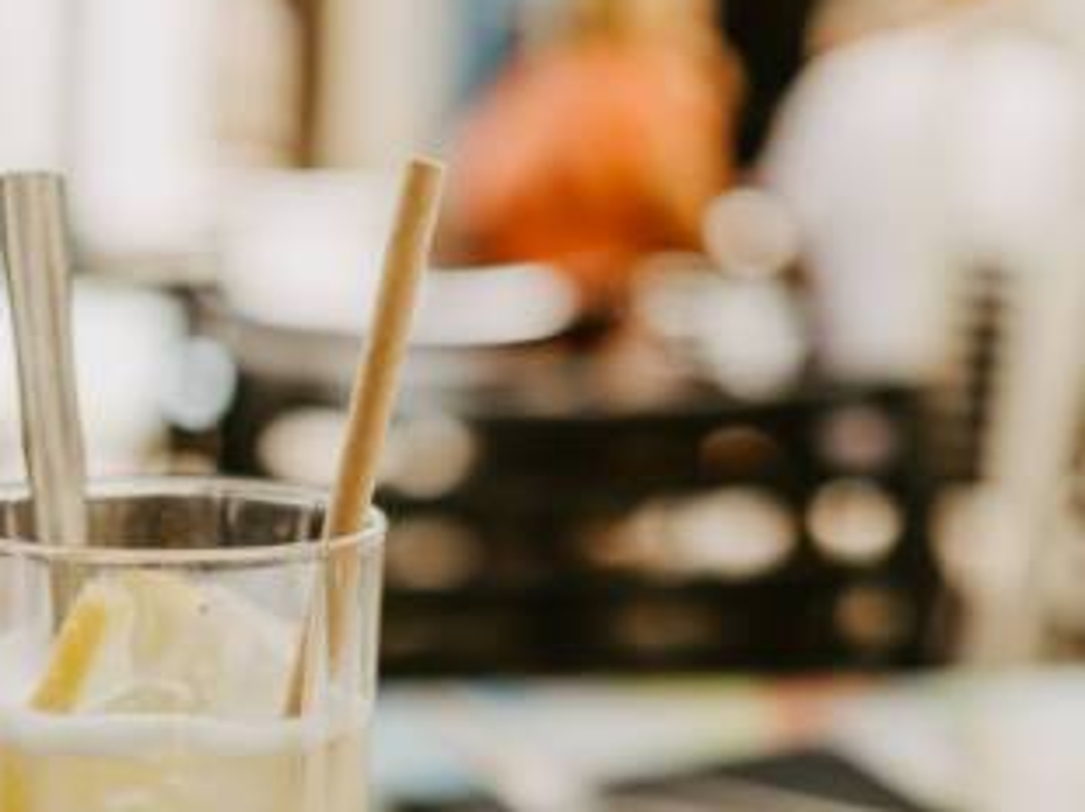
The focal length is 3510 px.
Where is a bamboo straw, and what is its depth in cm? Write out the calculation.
Location: (372, 404)
Edges: (302, 712), (428, 159)
Span in the image = √((428 − 302)² + (712 − 159)²) = 567 px
Physical span ≈ 9.0 cm
Distance from the camera = focal length × physical span / span in the image = 3510 × 9.0 / 567 = 55.7 cm
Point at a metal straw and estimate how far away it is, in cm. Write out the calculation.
Location: (43, 348)
Edges: (29, 173), (64, 544)
Span in the image = √((64 − 29)² + (544 − 173)²) = 373 px
Physical span ≈ 6.1 cm
Distance from the camera = focal length × physical span / span in the image = 3510 × 6.1 / 373 = 57.4 cm
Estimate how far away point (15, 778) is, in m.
0.580
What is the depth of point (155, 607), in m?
0.570
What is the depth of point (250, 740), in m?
0.576
